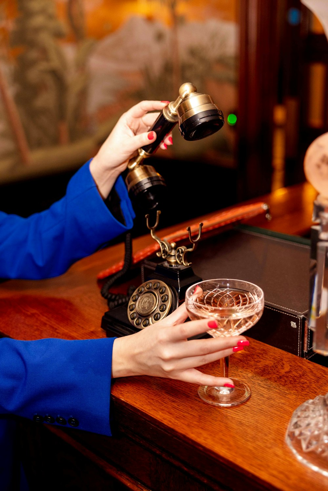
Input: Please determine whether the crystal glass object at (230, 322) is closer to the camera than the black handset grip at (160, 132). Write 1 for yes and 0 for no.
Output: 1
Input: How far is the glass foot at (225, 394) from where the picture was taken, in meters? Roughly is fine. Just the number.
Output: 0.95
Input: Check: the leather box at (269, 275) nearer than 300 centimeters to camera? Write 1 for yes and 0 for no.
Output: 1
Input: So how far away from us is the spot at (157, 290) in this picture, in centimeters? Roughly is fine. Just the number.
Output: 106
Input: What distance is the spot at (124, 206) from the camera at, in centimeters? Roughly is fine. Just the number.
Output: 128
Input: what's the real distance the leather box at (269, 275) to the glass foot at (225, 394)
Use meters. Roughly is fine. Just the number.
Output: 0.28
